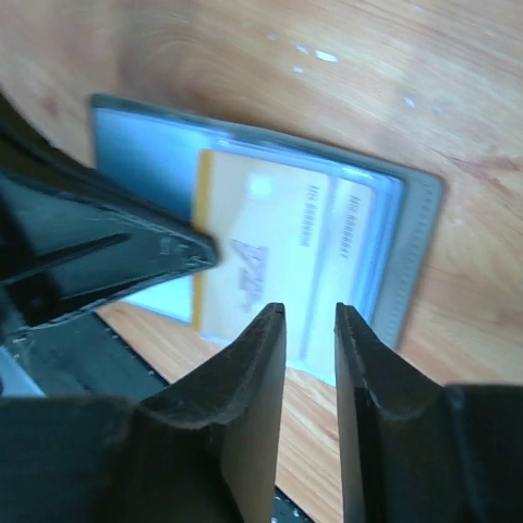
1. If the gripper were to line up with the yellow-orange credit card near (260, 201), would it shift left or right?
left
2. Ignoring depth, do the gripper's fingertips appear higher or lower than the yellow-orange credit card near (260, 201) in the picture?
lower
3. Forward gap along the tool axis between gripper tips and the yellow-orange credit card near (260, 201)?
approximately 5.3cm
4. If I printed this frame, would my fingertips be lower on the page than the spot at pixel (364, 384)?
no
